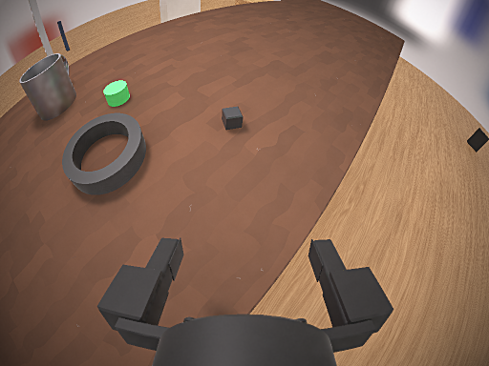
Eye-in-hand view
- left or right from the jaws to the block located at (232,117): Left.
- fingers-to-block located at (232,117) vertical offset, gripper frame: Up 64 millimetres.
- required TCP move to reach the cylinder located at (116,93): Left 188 millimetres, up 108 millimetres, forward 185 millimetres.
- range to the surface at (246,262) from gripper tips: 68 millimetres.
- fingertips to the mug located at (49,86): 366 millimetres.
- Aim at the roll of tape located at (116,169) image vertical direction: Up.
